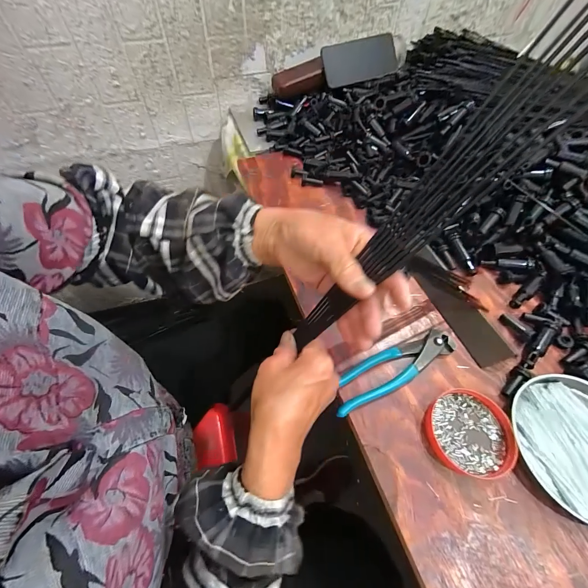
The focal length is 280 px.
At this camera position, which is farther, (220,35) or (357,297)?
(220,35)

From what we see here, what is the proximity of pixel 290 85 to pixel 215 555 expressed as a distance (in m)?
0.755

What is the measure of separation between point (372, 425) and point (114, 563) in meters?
0.231

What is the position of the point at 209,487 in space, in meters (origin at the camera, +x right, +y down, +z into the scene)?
(-0.069, 0.158, 0.230)

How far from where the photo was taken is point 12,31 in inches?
18.89

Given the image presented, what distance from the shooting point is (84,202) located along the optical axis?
0.848 feet

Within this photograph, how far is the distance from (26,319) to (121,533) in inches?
5.94

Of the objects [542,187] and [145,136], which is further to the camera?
[145,136]

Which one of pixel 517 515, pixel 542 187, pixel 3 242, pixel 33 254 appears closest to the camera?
pixel 3 242

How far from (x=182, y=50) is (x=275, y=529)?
2.609ft

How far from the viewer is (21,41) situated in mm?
492

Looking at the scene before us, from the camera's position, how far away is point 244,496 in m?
0.216

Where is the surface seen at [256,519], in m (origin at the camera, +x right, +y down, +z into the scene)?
(-0.027, 0.164, 0.205)

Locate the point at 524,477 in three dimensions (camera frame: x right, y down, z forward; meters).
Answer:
(0.225, 0.179, 0.274)

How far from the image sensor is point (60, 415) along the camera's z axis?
0.186 m

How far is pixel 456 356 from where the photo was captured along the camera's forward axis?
0.337 meters

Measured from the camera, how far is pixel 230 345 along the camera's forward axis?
0.819 m

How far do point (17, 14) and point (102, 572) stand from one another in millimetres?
780

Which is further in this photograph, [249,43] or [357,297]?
[249,43]

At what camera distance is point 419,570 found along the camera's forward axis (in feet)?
0.779

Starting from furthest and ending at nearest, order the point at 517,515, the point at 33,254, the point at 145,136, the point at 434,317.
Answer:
the point at 145,136, the point at 434,317, the point at 517,515, the point at 33,254

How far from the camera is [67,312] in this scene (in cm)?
21.2

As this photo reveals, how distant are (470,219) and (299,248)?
0.323m
